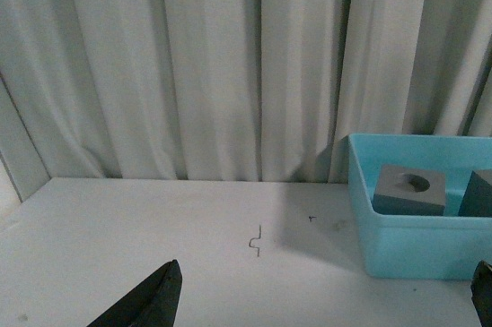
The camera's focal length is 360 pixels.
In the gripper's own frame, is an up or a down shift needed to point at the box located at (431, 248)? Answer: down
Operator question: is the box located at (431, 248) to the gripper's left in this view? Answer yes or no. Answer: no
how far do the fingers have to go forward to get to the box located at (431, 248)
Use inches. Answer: 10 inches
